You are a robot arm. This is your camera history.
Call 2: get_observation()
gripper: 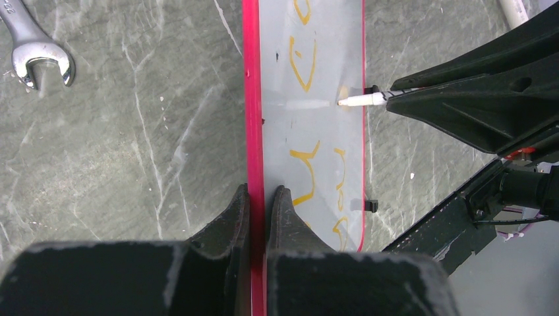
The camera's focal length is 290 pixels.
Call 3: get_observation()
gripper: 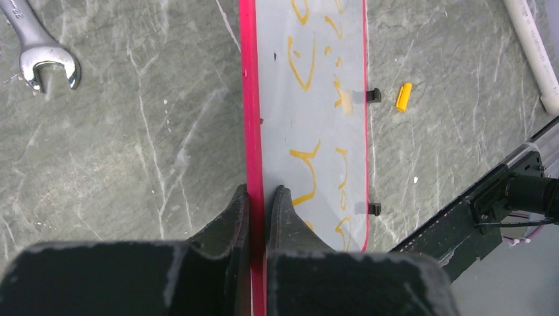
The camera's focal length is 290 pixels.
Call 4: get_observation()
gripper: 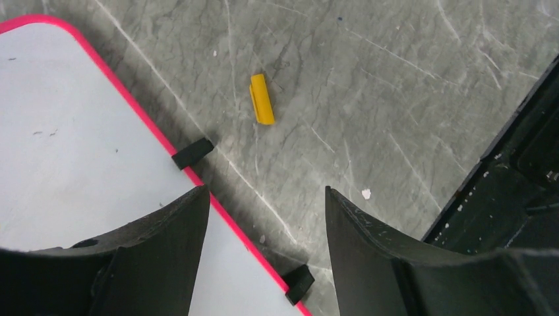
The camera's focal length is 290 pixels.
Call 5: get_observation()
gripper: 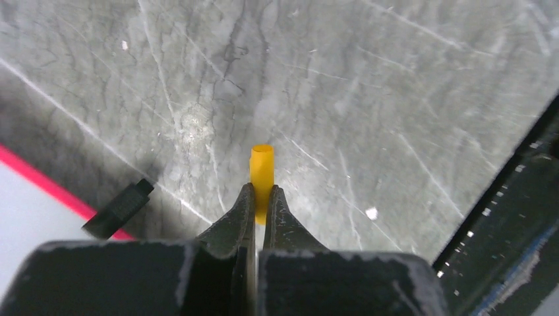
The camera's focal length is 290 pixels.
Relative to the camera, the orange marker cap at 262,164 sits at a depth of 13 cm.
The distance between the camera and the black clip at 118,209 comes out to 14 cm.
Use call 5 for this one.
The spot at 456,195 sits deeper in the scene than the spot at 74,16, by 7 cm.
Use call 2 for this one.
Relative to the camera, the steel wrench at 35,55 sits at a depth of 25 cm.
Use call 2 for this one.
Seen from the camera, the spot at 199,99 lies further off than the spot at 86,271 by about 28 cm.
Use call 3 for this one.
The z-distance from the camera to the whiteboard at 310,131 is 18 cm.
